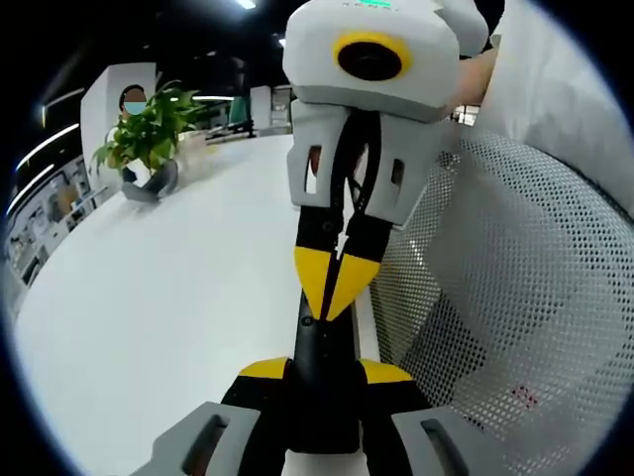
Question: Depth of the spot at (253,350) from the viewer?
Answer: 5.2 inches

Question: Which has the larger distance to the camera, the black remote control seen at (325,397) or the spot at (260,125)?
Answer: the spot at (260,125)

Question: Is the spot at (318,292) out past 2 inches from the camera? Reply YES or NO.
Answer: YES

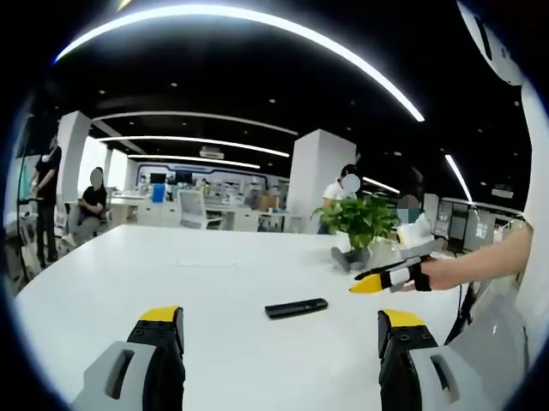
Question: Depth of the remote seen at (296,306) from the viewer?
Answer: 14.2 inches

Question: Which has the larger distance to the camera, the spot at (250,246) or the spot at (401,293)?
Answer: the spot at (250,246)

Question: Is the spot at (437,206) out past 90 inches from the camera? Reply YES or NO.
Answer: YES

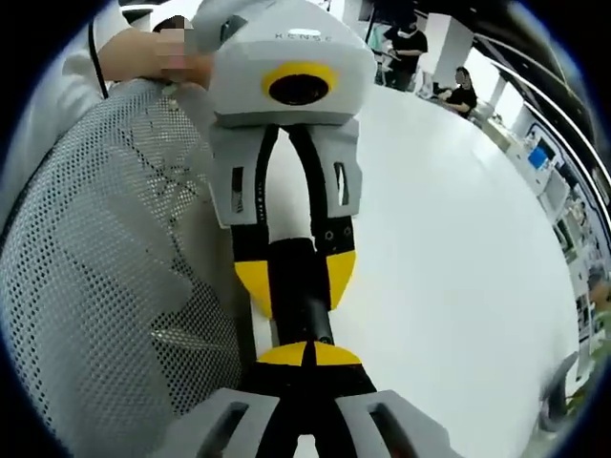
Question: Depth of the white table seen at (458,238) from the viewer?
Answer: 8.3 inches

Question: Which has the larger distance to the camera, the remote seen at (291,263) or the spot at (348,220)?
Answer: the remote seen at (291,263)

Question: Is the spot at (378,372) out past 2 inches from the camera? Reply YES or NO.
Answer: YES

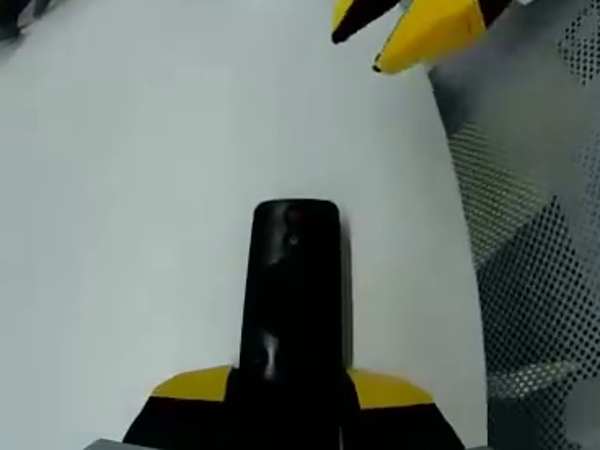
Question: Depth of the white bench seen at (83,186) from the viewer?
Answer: 6.8 inches

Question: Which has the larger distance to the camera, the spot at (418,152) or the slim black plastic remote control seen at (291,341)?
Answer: the spot at (418,152)

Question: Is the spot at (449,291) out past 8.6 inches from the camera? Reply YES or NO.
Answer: NO

